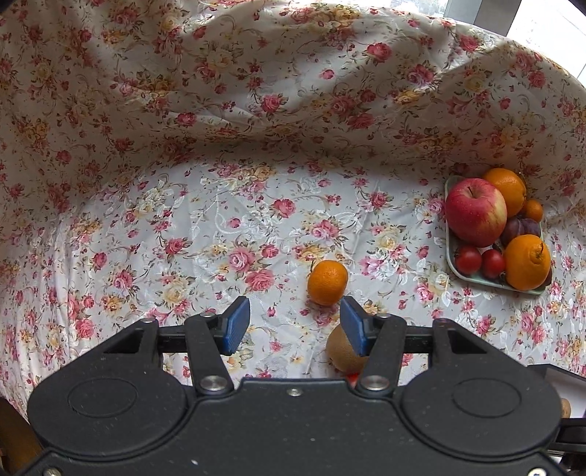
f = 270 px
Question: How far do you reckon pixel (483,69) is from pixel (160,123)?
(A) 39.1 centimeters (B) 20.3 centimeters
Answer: A

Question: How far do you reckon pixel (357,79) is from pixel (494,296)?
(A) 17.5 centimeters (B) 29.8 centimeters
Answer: B

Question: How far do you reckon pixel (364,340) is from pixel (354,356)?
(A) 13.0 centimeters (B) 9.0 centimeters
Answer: A

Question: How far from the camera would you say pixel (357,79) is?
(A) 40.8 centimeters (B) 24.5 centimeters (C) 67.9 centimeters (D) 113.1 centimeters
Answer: B

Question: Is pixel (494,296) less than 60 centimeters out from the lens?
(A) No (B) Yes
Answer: B

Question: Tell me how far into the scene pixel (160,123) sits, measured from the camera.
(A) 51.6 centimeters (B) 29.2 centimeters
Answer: B

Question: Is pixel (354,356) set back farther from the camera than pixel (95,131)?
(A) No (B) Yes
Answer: A

